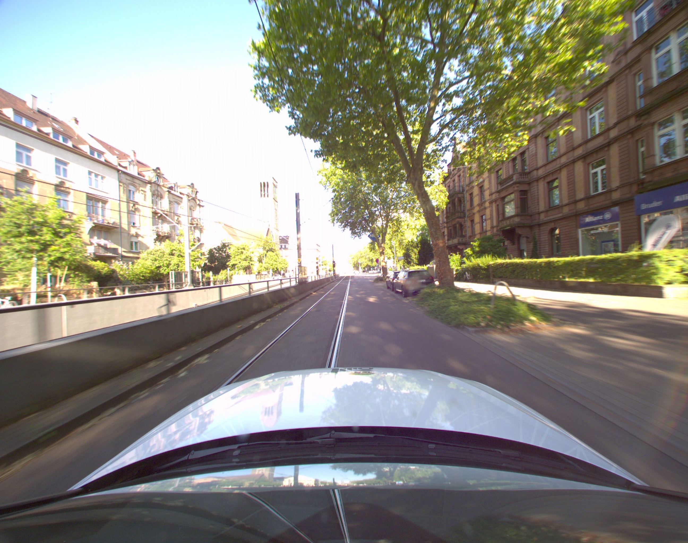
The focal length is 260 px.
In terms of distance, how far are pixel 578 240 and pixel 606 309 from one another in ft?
48.9

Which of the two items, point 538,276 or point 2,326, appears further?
point 538,276

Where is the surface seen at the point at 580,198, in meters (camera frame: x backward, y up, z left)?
(-17.91, 4.92, -16.12)

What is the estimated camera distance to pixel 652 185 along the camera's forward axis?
12.3m

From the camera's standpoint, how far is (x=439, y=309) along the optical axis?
7.98 metres

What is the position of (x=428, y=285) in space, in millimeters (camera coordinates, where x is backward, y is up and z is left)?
(-11961, -730, -3681)

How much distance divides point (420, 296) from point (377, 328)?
4.95 m

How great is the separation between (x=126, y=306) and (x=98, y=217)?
27953mm

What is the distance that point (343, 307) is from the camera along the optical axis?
10750 mm

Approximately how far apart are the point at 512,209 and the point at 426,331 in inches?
913

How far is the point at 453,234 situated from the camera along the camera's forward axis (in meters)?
37.4

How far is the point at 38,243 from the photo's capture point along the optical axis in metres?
16.3

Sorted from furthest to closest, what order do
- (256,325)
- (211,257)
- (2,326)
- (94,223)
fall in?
(211,257), (94,223), (2,326), (256,325)

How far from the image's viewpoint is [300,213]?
18.1 m

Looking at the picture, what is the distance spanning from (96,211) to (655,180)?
52.6 metres

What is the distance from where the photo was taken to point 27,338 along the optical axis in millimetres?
8952

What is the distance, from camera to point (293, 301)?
12392 mm

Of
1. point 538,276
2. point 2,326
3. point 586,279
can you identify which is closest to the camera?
point 2,326

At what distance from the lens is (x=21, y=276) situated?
19962 millimetres

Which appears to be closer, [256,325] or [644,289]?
[256,325]

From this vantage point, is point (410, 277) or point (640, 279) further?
point (410, 277)

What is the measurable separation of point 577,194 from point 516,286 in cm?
983

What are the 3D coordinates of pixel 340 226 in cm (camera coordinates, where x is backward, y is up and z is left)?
(-3722, 620, 126)
